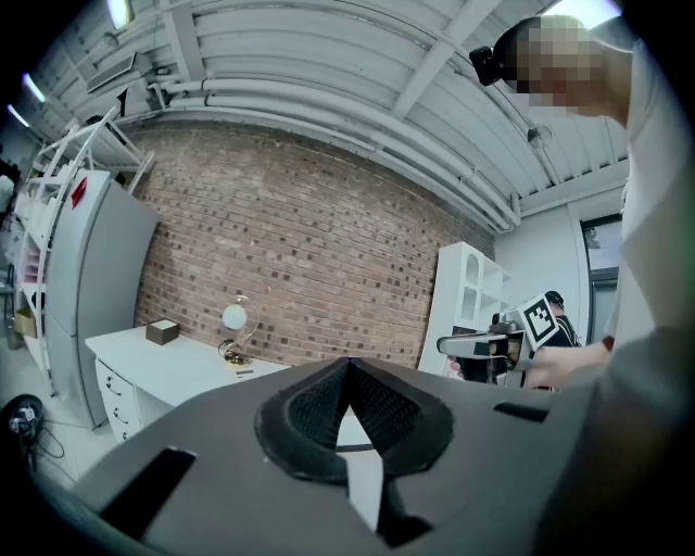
Query: Please report the distance between the lens and the surface at (412, 224).
Result: 137.6 cm
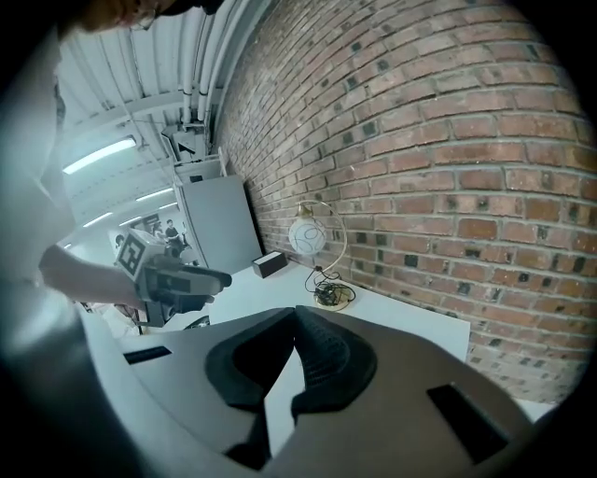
Query: Please report the distance between the lens and the surface at (405, 226).
Result: 35.5 cm
